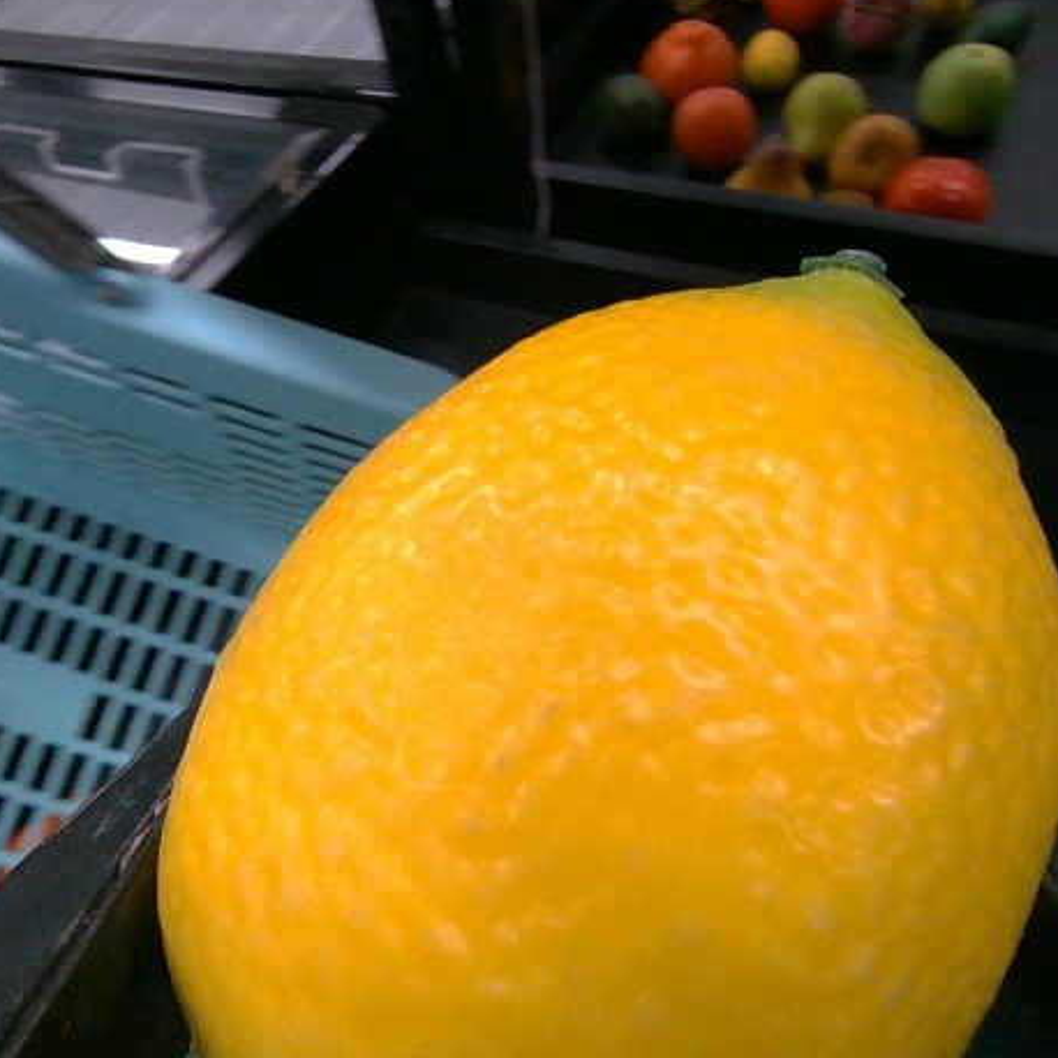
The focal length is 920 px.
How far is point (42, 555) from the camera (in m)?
0.437
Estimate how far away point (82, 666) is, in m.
0.425
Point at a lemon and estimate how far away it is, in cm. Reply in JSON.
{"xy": [638, 721], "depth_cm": 5.6}
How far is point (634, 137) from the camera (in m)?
0.950
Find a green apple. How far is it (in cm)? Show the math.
Pixel: (966, 86)
Endpoints: (967, 42), (967, 137)
Size in pixels = 137 − 42 = 95 px
Physical size ≈ 8.8 cm
Depth = focal length × physical size / size in pixels = 920 × 8.8 / 95 = 85.2 cm
